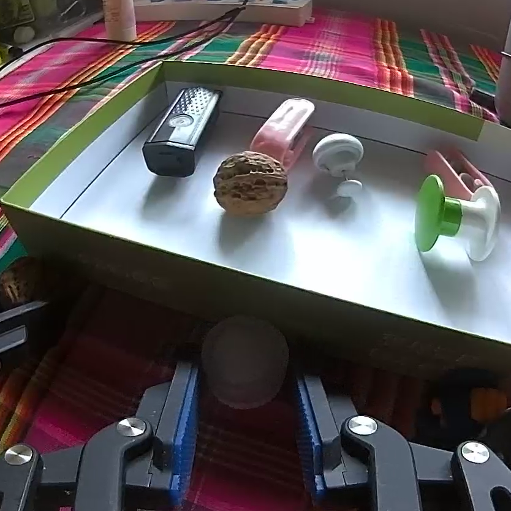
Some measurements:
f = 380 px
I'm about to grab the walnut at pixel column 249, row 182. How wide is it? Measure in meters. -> roughly 0.03 m
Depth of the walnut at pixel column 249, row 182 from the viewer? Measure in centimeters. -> roughly 15 cm
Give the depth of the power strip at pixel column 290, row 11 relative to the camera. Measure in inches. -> roughly 14 in
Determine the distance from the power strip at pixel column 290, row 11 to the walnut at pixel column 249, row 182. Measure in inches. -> roughly 13 in
